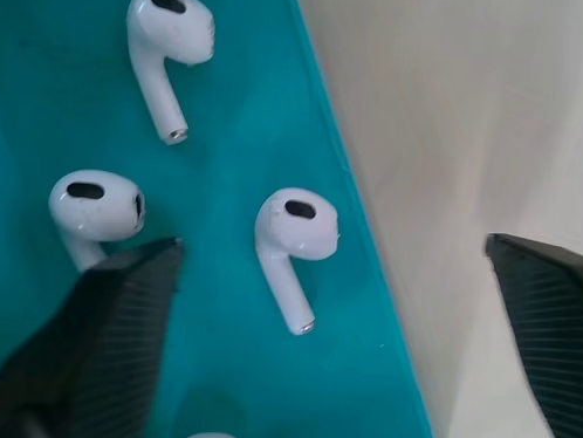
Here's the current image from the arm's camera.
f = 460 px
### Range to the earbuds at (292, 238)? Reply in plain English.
The range from the camera to the earbuds at (292, 238) is 4 inches.

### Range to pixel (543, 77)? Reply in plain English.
The range from the camera to pixel (543, 77) is 5 inches.

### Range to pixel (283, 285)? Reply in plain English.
The range from the camera to pixel (283, 285) is 5 inches.

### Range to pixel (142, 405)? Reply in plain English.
The range from the camera to pixel (142, 405) is 3 inches.

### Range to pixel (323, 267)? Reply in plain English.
The range from the camera to pixel (323, 267) is 5 inches.

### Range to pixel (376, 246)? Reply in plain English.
The range from the camera to pixel (376, 246) is 5 inches.

